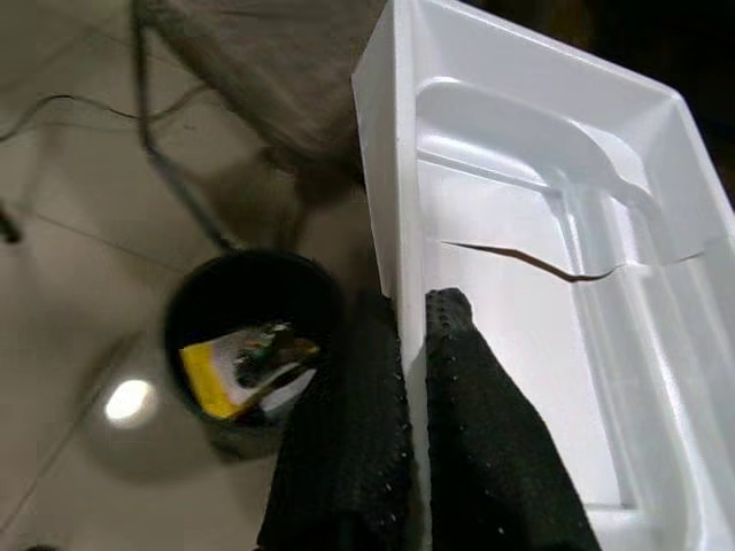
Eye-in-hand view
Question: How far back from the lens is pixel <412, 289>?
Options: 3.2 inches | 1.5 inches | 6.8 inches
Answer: 3.2 inches

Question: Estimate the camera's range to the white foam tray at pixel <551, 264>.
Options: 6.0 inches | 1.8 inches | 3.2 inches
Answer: 6.0 inches

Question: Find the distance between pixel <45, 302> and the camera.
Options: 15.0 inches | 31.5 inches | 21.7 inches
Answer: 31.5 inches

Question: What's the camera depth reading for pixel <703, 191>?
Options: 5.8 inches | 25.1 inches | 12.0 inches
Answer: 5.8 inches

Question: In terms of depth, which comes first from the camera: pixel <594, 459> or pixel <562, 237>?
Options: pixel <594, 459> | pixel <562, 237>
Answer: pixel <594, 459>

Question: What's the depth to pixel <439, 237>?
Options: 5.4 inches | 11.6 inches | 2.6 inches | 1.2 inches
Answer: 5.4 inches

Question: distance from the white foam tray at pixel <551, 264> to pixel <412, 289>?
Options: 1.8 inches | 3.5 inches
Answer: 3.5 inches

